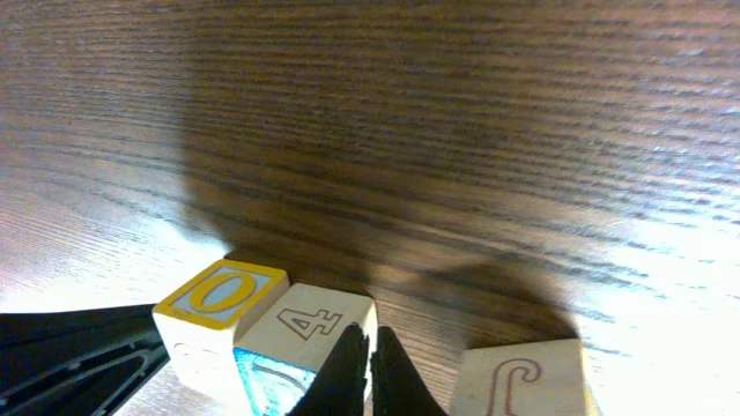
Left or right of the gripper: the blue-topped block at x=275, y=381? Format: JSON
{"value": "left"}

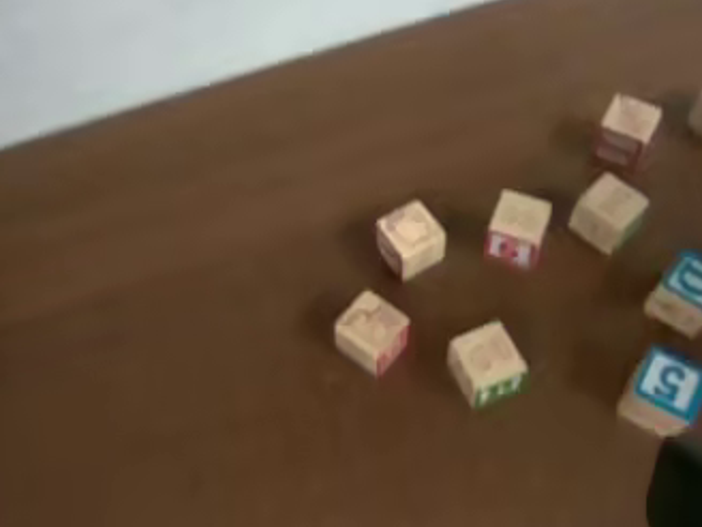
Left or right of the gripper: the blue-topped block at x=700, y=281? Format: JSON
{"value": "right"}

